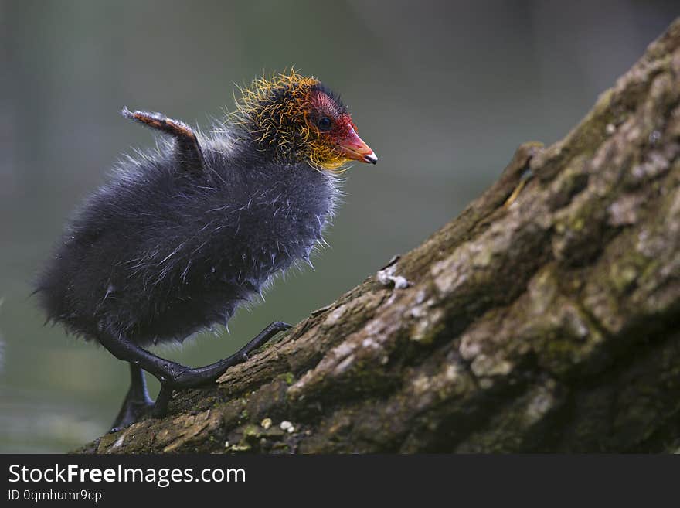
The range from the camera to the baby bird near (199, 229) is 26.4 centimeters.
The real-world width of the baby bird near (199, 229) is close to 7.1 centimeters.
